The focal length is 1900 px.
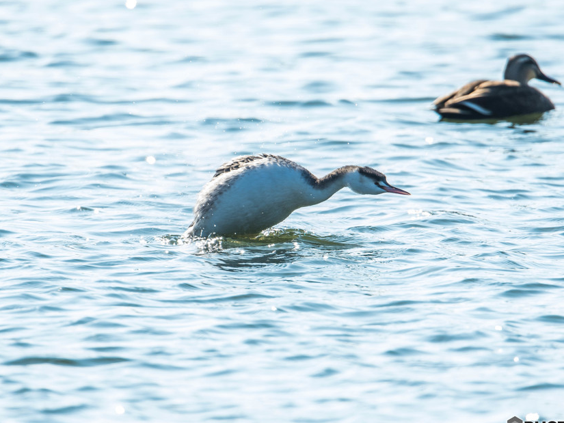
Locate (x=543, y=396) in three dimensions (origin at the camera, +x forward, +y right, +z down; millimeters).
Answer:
(13262, 1824, 1286)

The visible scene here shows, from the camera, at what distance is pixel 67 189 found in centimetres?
2398

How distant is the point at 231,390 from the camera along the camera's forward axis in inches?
529

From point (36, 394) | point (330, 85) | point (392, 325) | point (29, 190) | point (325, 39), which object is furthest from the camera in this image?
point (325, 39)

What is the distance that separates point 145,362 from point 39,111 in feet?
58.5

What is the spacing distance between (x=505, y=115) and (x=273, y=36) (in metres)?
12.2

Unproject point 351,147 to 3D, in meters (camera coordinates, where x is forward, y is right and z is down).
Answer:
(28.13, 1.03, -0.94)

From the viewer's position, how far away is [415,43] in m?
41.9

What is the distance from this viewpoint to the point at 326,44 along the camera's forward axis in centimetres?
4135

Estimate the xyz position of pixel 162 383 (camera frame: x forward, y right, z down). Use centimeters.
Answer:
(1358, -85, 122)

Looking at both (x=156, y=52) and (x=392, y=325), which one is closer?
(x=392, y=325)

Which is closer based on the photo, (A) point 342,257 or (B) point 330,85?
(A) point 342,257

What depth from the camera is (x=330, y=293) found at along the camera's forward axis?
678 inches

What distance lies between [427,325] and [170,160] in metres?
11.5

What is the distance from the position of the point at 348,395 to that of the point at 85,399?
1824mm

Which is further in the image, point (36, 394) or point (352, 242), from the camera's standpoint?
point (352, 242)

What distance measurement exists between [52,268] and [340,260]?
9.83ft

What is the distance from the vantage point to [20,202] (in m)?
22.7

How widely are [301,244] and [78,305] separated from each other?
451 centimetres

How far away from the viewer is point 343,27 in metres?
44.9

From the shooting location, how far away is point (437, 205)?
23.0 metres

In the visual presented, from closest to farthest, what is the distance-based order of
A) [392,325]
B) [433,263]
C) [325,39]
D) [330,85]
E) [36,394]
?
[36,394] → [392,325] → [433,263] → [330,85] → [325,39]

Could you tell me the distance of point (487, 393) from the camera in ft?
43.7
